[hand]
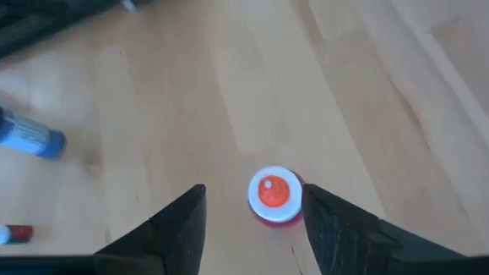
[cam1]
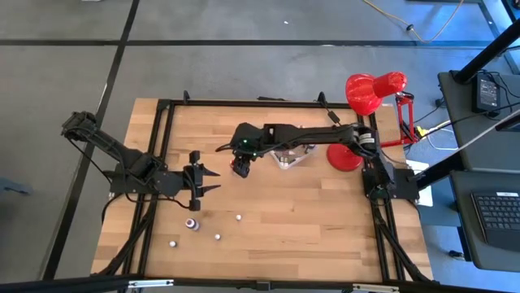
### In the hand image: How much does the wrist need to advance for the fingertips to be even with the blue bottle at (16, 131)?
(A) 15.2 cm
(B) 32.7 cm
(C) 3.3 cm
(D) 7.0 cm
(A)

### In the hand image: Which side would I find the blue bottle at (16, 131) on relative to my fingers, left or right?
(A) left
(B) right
(A)

